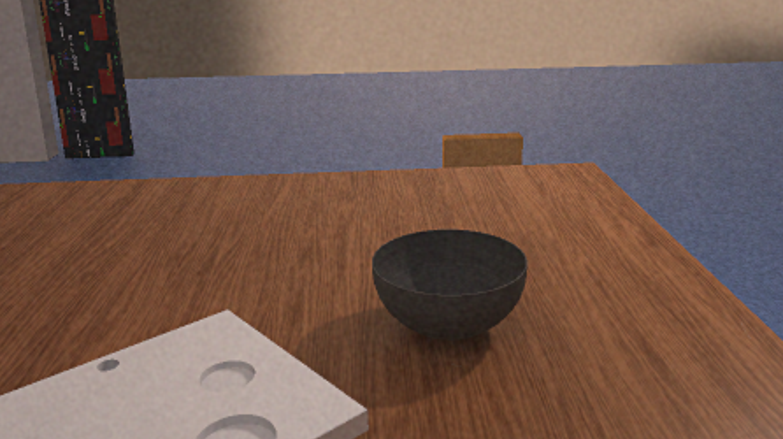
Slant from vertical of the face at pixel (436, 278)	42 degrees
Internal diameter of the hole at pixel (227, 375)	1.2 in
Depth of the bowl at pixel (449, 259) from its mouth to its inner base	1.7 in
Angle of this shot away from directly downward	68 degrees
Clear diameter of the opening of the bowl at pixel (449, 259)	3.7 in
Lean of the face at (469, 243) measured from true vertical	7 degrees
